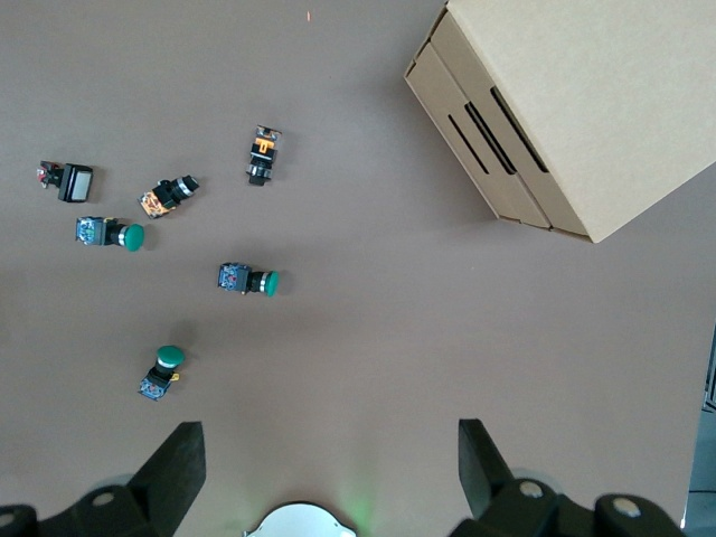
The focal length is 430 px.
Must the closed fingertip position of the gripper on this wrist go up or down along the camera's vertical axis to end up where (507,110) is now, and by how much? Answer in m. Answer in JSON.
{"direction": "up", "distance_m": 0.196}

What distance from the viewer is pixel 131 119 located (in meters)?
0.58

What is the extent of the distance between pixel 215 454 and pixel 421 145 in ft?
1.87

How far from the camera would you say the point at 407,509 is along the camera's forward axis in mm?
722

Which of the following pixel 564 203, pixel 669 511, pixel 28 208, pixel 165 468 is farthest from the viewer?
pixel 669 511

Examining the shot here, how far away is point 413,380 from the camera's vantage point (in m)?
0.67

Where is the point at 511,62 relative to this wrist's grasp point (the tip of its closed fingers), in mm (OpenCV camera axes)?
(133, -229, 185)

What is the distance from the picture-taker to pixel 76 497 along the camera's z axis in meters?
0.69

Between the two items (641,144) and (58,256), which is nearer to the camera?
(641,144)

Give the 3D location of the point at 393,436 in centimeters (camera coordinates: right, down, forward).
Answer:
(5.2, 26.7, 69.3)

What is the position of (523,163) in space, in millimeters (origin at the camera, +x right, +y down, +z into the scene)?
(155, -102, 411)

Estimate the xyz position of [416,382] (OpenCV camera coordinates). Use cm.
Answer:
(8.7, 17.4, 67.5)

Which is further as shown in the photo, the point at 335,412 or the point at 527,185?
the point at 335,412

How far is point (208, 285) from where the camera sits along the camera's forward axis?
2.067 feet

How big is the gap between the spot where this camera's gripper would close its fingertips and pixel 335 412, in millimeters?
543

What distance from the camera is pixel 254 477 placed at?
2.291 feet

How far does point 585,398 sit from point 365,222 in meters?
0.46

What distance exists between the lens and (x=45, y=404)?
65.9 centimetres

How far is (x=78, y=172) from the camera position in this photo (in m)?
0.56

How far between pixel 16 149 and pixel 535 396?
0.84 meters

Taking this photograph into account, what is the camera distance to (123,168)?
59.1 cm

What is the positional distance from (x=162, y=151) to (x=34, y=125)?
171mm

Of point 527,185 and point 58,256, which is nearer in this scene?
point 527,185

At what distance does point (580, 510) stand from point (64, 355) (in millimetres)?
738

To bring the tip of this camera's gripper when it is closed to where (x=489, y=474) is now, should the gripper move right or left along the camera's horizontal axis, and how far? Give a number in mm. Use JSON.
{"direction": "right", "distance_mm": 45}

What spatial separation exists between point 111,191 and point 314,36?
13.79 inches

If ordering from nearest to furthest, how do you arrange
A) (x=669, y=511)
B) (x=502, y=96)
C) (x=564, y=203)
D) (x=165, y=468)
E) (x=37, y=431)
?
(x=165, y=468) → (x=502, y=96) → (x=564, y=203) → (x=37, y=431) → (x=669, y=511)
